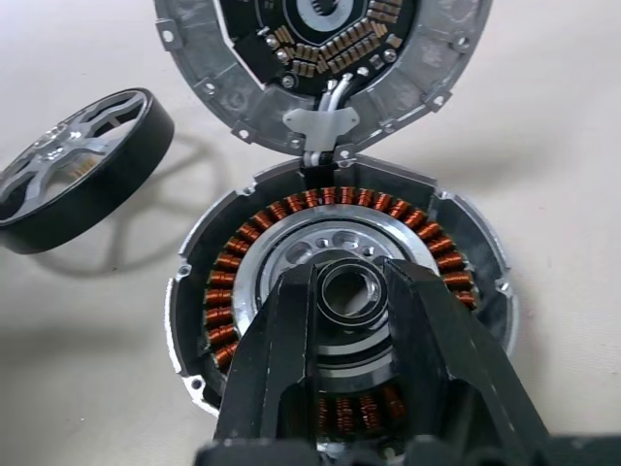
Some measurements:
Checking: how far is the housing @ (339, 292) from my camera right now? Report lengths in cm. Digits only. 11.0
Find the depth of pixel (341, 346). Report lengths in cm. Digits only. 9.7
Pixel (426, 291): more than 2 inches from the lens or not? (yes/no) yes
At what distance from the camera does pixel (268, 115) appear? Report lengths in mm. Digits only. 123
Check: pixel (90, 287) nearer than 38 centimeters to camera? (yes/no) yes
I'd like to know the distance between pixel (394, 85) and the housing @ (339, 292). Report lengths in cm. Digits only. 6.6
